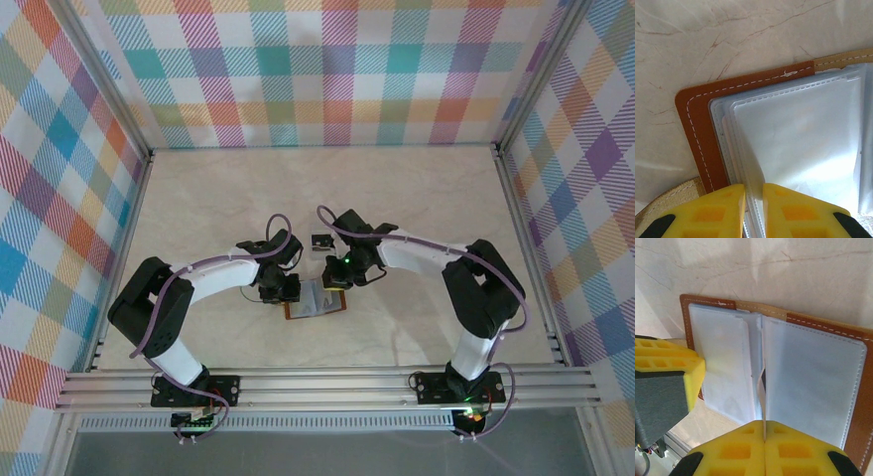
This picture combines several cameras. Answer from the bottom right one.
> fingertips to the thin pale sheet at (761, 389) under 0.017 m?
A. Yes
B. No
B
